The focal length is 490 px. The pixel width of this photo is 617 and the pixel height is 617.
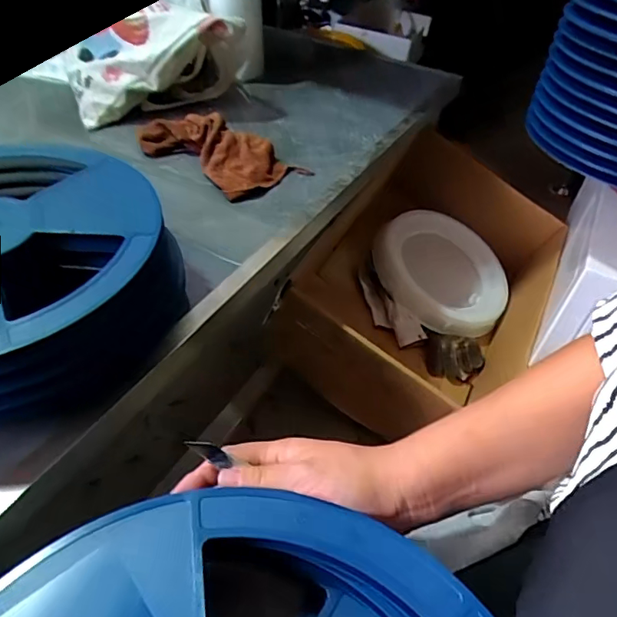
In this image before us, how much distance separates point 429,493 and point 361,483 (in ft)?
0.14

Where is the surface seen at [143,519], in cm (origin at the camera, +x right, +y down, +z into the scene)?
(-9.4, 12.0, 28.1)

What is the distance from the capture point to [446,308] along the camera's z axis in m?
1.09

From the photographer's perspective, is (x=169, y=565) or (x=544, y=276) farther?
(x=544, y=276)

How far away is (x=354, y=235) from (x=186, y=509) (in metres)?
0.94

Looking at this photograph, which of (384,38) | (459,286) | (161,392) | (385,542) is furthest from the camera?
(384,38)

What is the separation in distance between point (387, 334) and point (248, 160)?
1.503 ft

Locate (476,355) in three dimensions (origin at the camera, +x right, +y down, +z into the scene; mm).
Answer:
(353, 99, 1033)

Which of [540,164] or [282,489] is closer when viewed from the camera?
[282,489]

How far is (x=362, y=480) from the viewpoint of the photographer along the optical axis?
0.30 metres

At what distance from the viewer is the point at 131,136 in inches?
33.30

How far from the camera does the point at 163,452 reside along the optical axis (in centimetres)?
95.2

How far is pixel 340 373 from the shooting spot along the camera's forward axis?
85.2 centimetres

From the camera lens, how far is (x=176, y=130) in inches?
31.08

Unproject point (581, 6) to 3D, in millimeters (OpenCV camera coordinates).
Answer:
(328, -363, 591)

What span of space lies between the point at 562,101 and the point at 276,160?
412 millimetres

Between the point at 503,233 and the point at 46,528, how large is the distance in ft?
3.73

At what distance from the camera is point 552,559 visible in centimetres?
24.8

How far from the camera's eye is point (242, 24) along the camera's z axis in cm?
82.6

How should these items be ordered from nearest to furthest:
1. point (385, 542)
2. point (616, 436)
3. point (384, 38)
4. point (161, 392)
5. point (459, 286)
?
point (616, 436) < point (385, 542) < point (161, 392) < point (459, 286) < point (384, 38)

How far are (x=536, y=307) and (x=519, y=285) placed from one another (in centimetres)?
7.3

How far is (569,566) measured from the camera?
229mm
